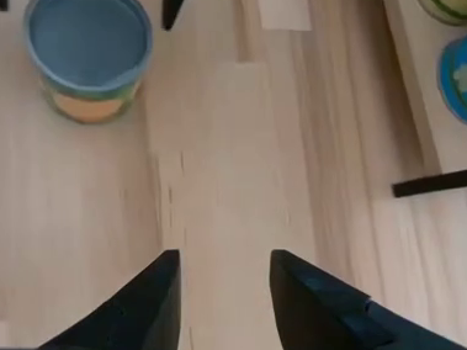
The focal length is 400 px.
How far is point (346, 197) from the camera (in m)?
0.296
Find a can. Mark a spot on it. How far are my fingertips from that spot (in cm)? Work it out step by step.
Where the fingertips would meet: pixel (231, 264), depth ≈ 10.9 cm
Can: pixel (88, 27), depth ≈ 20.8 cm
Forward = object depth - fingertip depth = 20.8 - 10.9 = 9.9 cm
Right of the fingertips ≈ -6.5 cm
Down from the fingertips ≈ -10.7 cm
Total distance = sqrt(forward^2 + right^2 + down^2) = sqrt(9.9^2 + (-6.5)^2 + (-10.7)^2) = 16.0 cm
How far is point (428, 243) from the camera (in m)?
0.310
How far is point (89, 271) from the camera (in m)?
0.243
